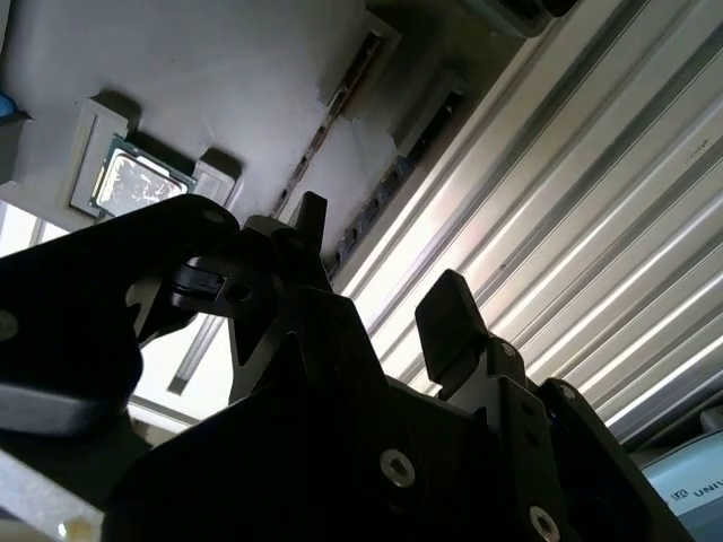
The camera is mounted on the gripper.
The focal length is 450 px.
1. is the spot at (81, 77) further away than 0.1 m from cam
Yes or no?
yes
2. Can you tell how far the spot at (628, 107) is from the camera?
0.192 m
3. If you measured straight from the spot at (636, 374) to the spot at (462, 314) with a ruler, what would you get?
0.206 m
4. Is the spot at (462, 314) more distant from the camera than 0.08 m? Yes or no?
yes
5. What's the distance to the spot at (46, 398) from the camera position?
0.059 m
6. distance from camera to the spot at (696, 34)?
0.178 m
7. Does the spot at (292, 113) or the spot at (636, 374) sit farther from the camera?
the spot at (636, 374)
